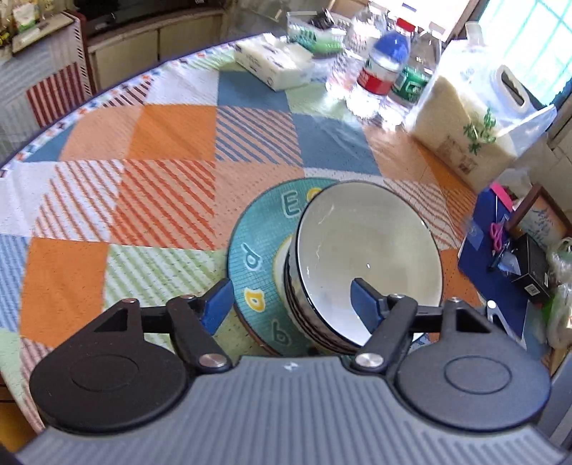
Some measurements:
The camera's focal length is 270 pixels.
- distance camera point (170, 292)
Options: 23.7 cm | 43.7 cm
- 23.7 cm
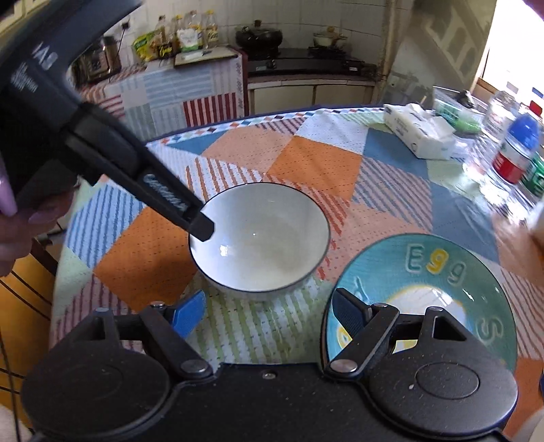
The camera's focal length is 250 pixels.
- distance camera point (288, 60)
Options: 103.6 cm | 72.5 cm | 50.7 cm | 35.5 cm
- 103.6 cm
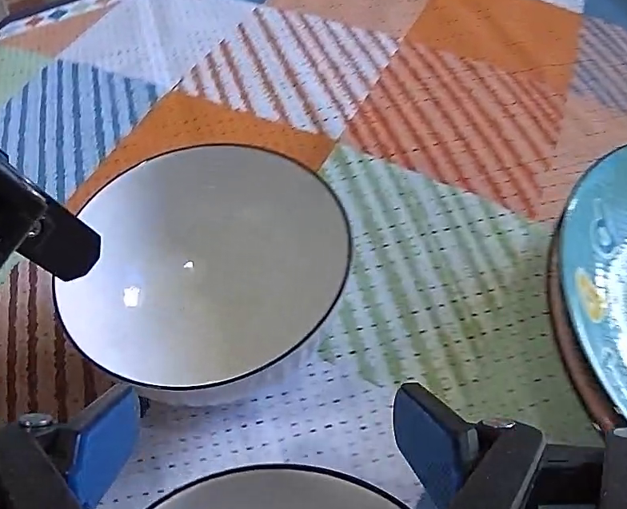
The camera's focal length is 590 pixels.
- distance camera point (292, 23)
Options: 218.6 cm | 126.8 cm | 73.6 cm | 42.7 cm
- 42.7 cm
